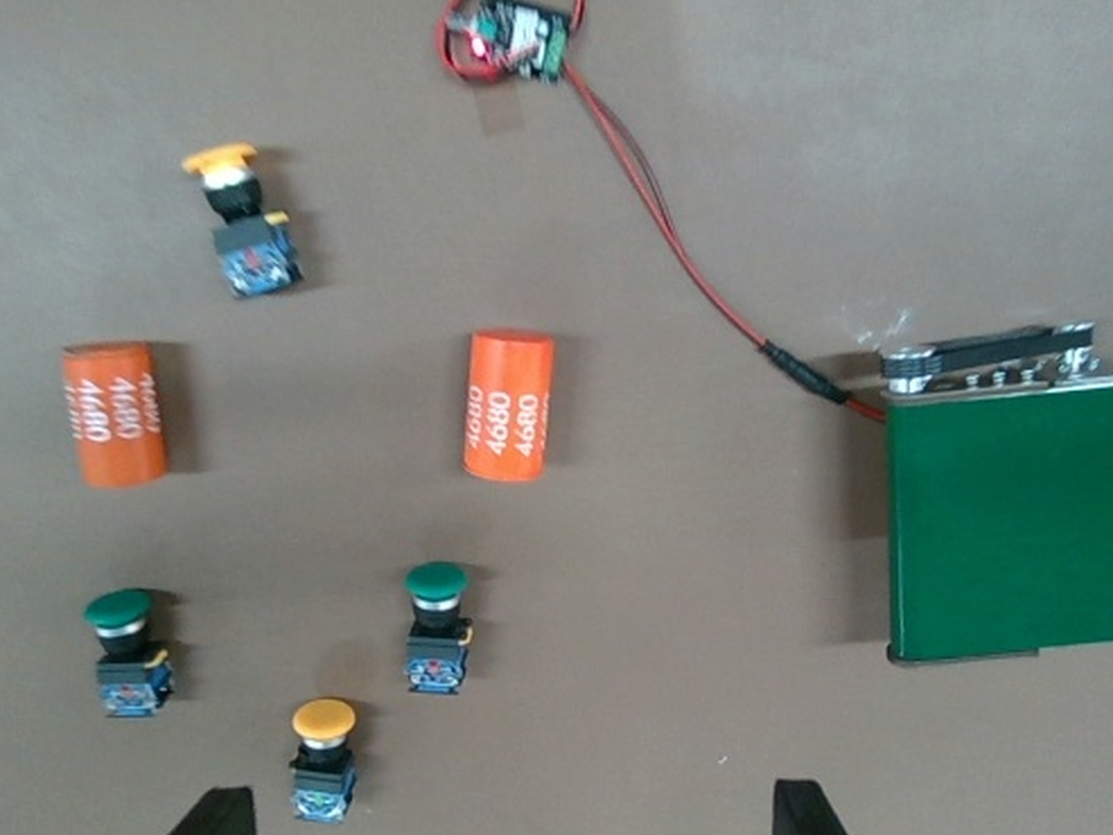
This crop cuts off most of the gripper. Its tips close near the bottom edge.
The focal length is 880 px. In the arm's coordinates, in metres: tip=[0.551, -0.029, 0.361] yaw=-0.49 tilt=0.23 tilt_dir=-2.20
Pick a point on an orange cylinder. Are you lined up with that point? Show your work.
Orange cylinder: at (109, 384)
Going straight down, the gripper lands at: (577, 382)
Error right in the image ≈ -0.263 m
Error up in the image ≈ 0.011 m
Image right, in the arm's axes = (cos(yaw), sin(yaw)) = (cos(-0.49), sin(-0.49)) = (0.882, -0.471)
Image up, in the arm's axes = (-sin(yaw), cos(yaw)) = (0.471, 0.882)
Move = error right × image right + error up × image up = -0.263 × (0.882, -0.471) + 0.011 × (0.471, 0.882) = (-0.227, 0.134) m
Goal = tip + move = (0.551, -0.029) + (-0.227, 0.134) = (0.324, 0.105) m
Length of the move = √((-0.227)² + 0.134²) = 0.264 m
Lined up (within 0.02 m)? 0.264 ≥ 0.02, so no
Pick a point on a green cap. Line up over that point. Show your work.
Green cap: at (436, 581)
Going straight down, the gripper lands at: (577, 382)
Error right in the image ≈ -0.088 m
Error up in the image ≈ -0.118 m
Image right, in the arm's axes = (cos(yaw), sin(yaw)) = (cos(-0.49), sin(-0.49)) = (0.882, -0.471)
Image up, in the arm's axes = (-sin(yaw), cos(yaw)) = (0.471, 0.882)
Move = error right × image right + error up × image up = -0.088 × (0.882, -0.471) + (-0.118) × (0.471, 0.882) = (-0.133, -0.063) m
Goal = tip + move = (0.551, -0.029) + (-0.133, -0.063) = (0.418, -0.092) m
Length of the move = √((-0.133)² + (-0.063)²) = 0.147 m
Lined up before the move (within 0.02 m)? 0.147 ≥ 0.02, so no
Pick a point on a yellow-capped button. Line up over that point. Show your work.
Yellow-capped button: at (326, 721)
Going straight down, the gripper lands at: (577, 382)
Error right in the image ≈ -0.167 m
Error up in the image ≈ -0.216 m
Image right, in the arm's axes = (cos(yaw), sin(yaw)) = (cos(-0.49), sin(-0.49)) = (0.882, -0.471)
Image up, in the arm's axes = (-sin(yaw), cos(yaw)) = (0.471, 0.882)
Move = error right × image right + error up × image up = -0.167 × (0.882, -0.471) + (-0.216) × (0.471, 0.882) = (-0.249, -0.112) m
Goal = tip + move = (0.551, -0.029) + (-0.249, -0.112) = (0.302, -0.141) m
Length of the move = √((-0.249)² + (-0.112)²) = 0.273 m
Lined up before the move (within 0.02 m)? 0.273 ≥ 0.02, so no
